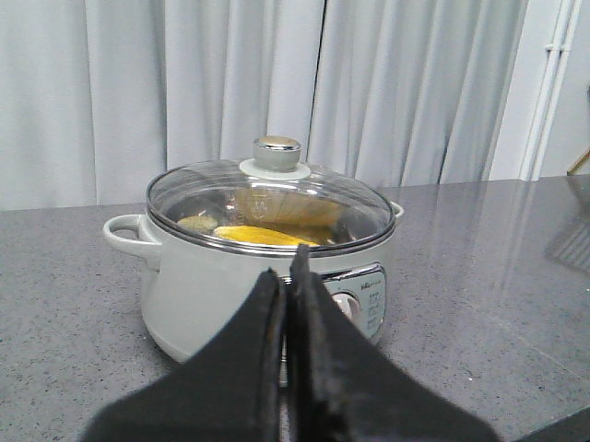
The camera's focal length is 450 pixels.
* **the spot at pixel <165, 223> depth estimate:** 0.37 metres.
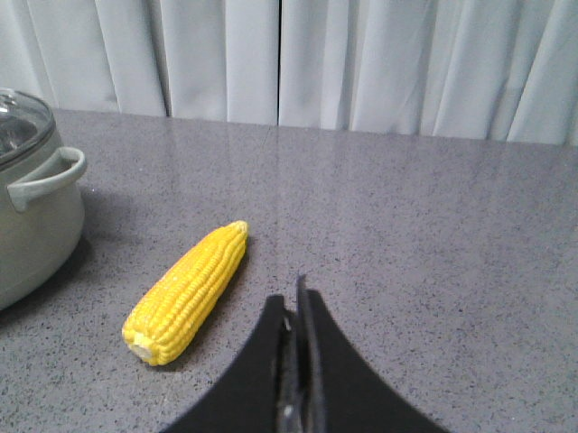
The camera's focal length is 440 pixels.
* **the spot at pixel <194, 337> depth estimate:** 0.38 metres.
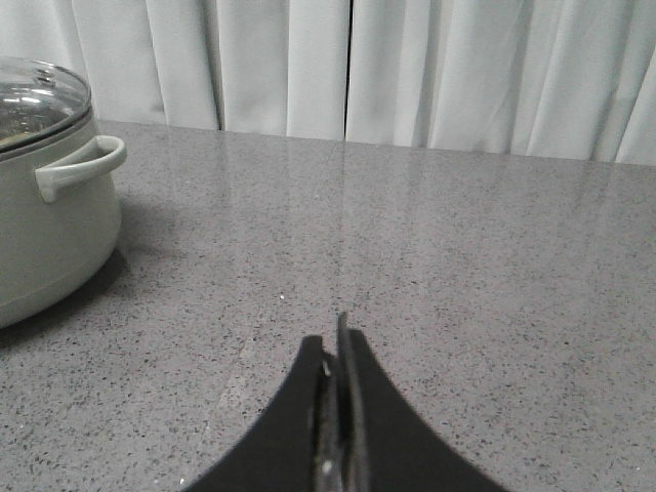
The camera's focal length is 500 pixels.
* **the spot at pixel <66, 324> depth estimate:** 0.39 metres.
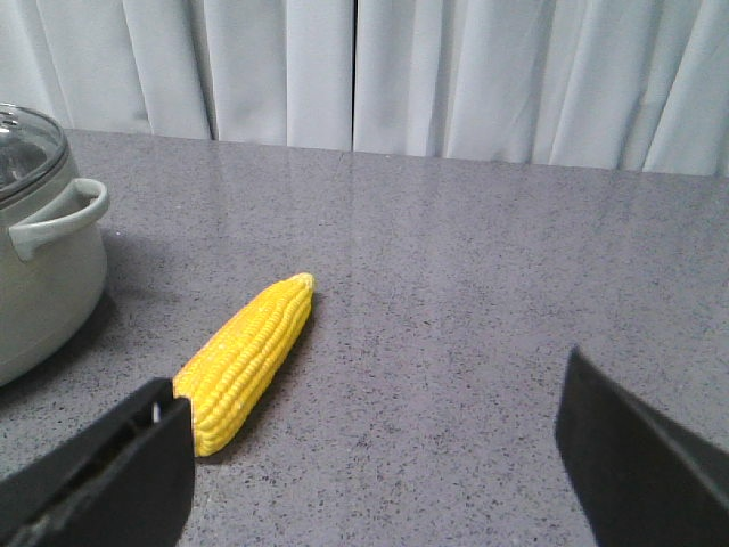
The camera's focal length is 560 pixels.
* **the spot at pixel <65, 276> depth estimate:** 0.39 metres.
